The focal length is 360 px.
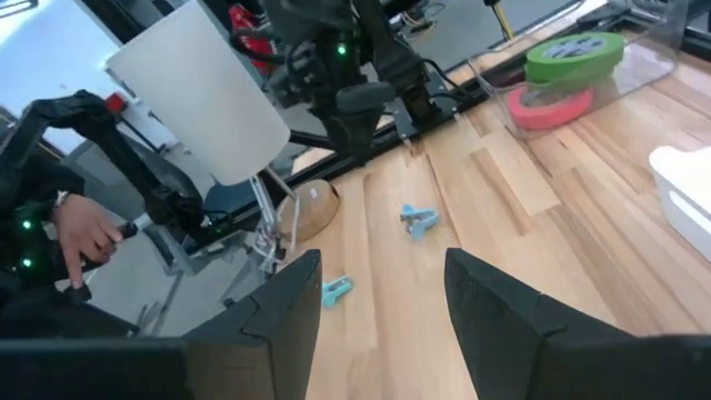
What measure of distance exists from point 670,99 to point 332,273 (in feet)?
1.736

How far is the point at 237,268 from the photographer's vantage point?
2.184 metres

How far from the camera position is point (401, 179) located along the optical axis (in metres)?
0.663

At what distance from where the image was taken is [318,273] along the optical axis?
3.61 inches

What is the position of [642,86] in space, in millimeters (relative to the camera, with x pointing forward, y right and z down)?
(509, 414, -166)

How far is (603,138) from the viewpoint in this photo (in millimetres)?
483

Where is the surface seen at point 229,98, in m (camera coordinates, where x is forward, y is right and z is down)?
(0.539, -0.184, -0.156)

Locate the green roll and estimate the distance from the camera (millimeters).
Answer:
(572,55), 508 millimeters

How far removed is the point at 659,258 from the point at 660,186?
7.2 centimetres

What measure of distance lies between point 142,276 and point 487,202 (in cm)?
342.5

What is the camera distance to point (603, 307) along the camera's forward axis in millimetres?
347

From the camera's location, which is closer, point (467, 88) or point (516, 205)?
point (516, 205)

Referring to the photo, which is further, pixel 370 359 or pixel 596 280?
pixel 370 359

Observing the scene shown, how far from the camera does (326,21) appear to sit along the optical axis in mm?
342

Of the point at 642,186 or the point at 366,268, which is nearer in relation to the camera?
the point at 642,186

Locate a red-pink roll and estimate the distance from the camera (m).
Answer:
[547,108], 0.532 m

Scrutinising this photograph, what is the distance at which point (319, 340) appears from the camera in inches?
19.96

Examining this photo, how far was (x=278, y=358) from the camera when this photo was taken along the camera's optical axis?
62 millimetres

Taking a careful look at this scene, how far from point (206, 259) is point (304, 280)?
6.011 feet
